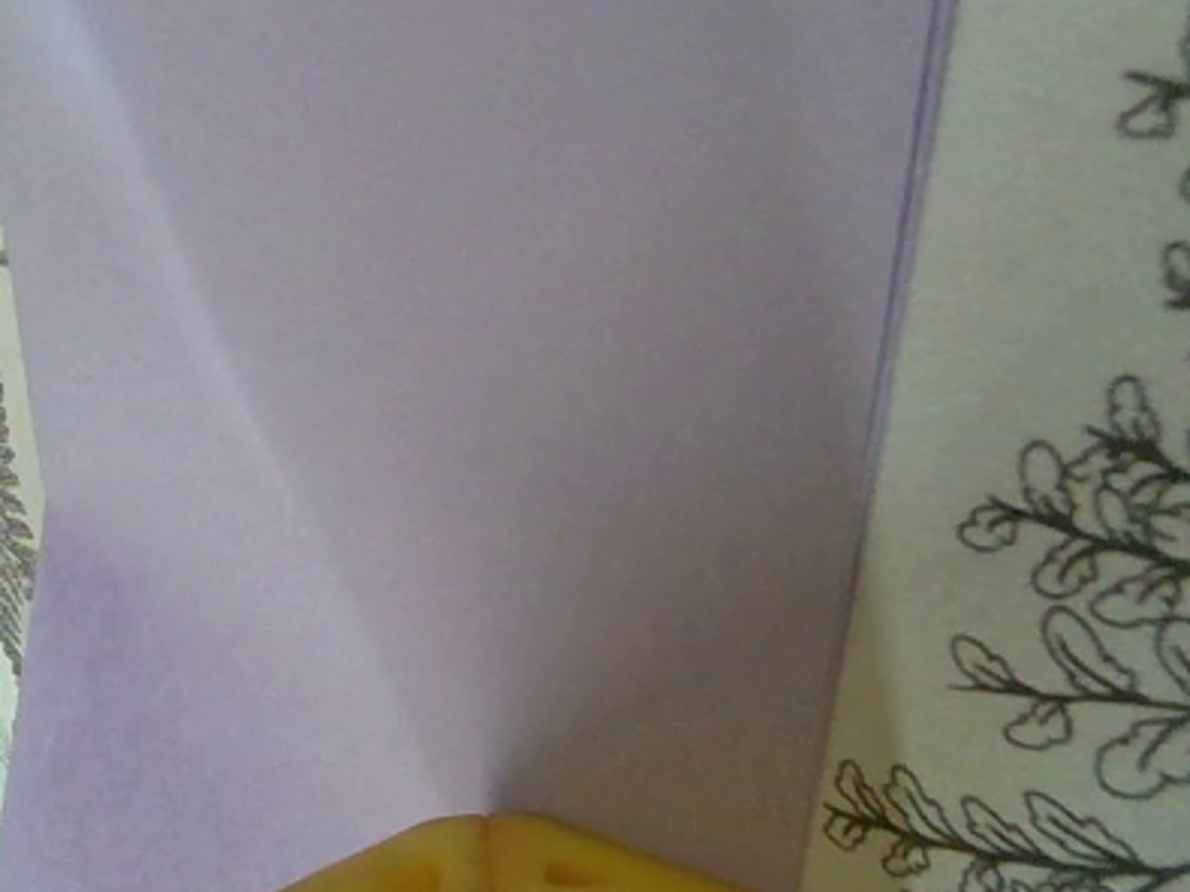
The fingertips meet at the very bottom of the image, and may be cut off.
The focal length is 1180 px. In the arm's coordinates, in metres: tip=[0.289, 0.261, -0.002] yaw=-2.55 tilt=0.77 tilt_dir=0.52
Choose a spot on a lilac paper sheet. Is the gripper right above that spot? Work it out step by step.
Lilac paper sheet: pixel (459, 61)
Going straight down, the gripper lands at: (509, 869)
Error right in the picture ~ -0.003 m
Error up in the picture ~ 0.062 m
Picture right, in the arm's axes = (cos(yaw), sin(yaw)) = (cos(-2.55), sin(-2.55)) = (-0.830, -0.558)
Picture up, in the arm's axes = (-sin(yaw), cos(yaw)) = (0.558, -0.830)
Move = error right * picture right + error up * picture up = -0.003 * (-0.830, -0.558) + 0.062 * (0.558, -0.830) = (0.037, -0.050) m
Target = tip + move = (0.289, 0.261) + (0.037, -0.050) = (0.326, 0.211) m
Length of the move = sqrt(0.037**2 + (-0.050)**2) = 0.062 m
Lined up (within 0.02 m)? 0.062 >= 0.02, so no
